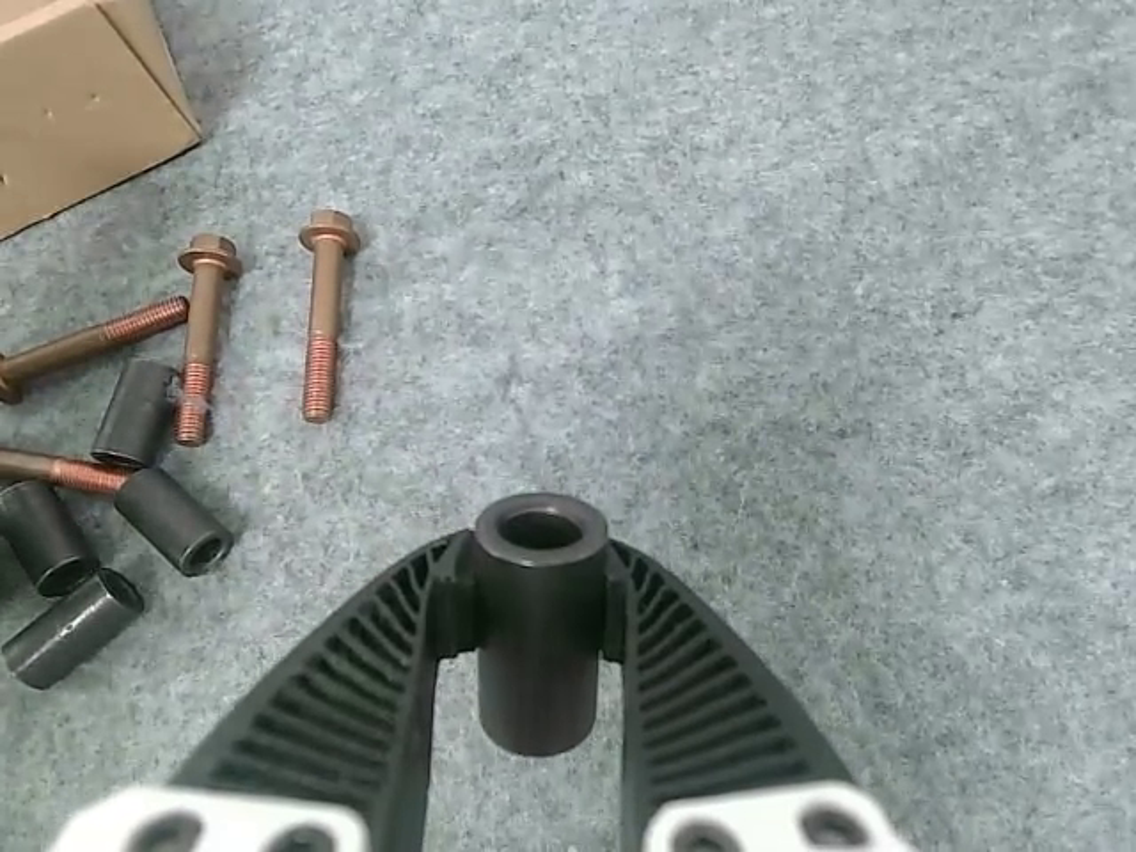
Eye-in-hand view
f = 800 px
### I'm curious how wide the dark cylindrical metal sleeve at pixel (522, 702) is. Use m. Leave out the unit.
0.019

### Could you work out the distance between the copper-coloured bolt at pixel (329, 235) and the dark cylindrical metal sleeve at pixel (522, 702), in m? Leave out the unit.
0.204

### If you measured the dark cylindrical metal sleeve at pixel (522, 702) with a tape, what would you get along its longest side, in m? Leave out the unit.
0.043

